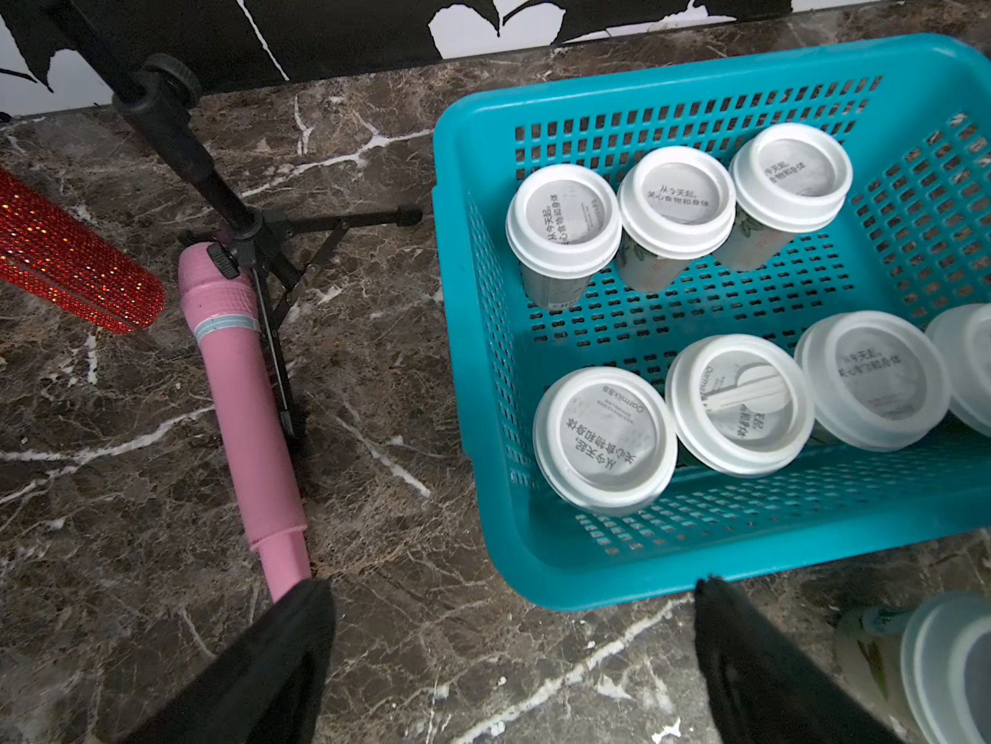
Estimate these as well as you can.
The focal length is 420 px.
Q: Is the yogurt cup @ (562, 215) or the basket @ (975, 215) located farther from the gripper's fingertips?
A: basket
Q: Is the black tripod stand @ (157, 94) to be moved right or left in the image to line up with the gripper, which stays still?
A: right
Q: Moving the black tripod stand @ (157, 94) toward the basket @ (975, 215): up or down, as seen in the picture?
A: down
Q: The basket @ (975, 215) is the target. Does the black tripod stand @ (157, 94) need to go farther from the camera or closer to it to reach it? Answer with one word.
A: farther
